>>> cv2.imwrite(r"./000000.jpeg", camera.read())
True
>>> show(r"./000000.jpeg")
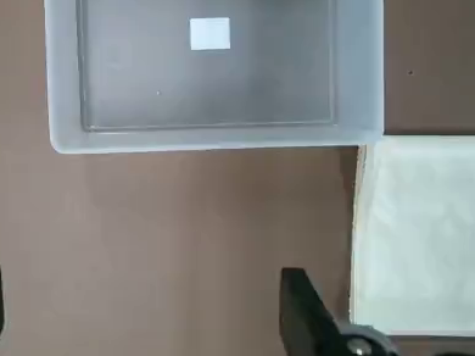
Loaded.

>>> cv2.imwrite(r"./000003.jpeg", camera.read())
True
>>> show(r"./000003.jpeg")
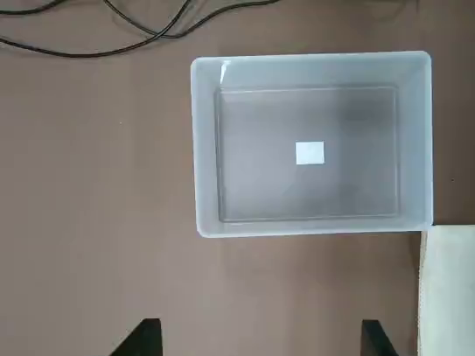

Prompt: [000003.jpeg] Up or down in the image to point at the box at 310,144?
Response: up

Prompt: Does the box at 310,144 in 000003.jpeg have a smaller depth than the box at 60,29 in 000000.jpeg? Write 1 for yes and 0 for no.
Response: 0

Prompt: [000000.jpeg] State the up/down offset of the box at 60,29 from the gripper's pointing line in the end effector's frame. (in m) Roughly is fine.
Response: 0.10 up

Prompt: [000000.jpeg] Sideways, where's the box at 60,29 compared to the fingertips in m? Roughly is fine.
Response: 0.11 left

